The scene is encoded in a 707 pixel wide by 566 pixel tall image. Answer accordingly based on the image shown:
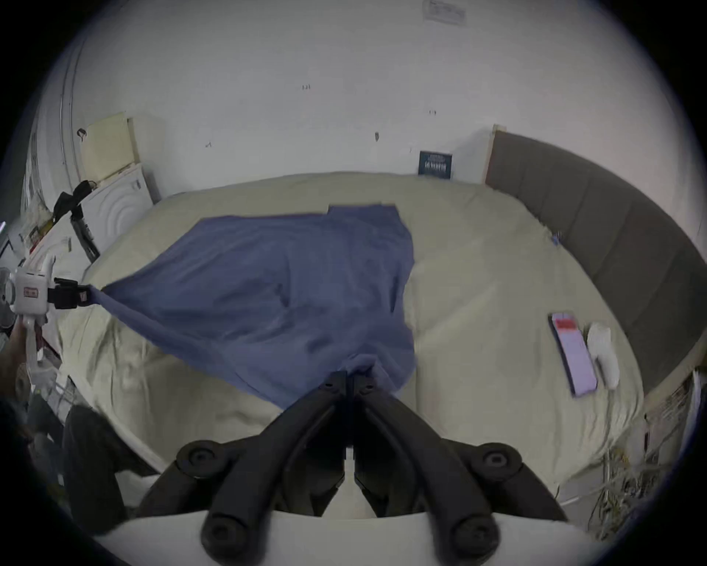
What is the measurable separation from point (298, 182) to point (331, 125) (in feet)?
1.16

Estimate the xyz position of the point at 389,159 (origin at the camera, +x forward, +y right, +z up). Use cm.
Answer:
(93.5, 18.0, 63.2)

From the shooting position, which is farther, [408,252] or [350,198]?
[350,198]

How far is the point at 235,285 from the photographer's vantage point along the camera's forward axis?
0.31 metres

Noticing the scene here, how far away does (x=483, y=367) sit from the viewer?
229 mm

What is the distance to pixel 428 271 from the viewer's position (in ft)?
1.18

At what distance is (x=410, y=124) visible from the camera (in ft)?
2.63

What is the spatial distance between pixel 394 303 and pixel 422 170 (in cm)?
95.8

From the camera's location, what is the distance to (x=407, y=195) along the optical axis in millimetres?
656

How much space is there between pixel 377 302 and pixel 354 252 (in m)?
0.12

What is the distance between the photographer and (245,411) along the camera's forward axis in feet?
0.62

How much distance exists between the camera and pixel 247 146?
0.89m

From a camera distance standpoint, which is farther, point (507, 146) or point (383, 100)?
point (383, 100)

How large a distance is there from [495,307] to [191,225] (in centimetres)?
86.4

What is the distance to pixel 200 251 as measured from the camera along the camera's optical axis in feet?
1.30

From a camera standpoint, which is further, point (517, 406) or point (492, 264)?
point (492, 264)

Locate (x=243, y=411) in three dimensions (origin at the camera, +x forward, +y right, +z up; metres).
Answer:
(0.190, -0.127, -0.147)

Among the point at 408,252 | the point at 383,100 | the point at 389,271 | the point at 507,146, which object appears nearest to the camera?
the point at 389,271

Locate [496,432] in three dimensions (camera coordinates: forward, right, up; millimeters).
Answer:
(167, 170, -176)

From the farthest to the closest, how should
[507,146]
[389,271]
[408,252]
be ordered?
1. [507,146]
2. [408,252]
3. [389,271]

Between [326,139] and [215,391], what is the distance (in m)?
1.09

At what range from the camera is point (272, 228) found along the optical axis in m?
0.43

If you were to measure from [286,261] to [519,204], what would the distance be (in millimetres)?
795
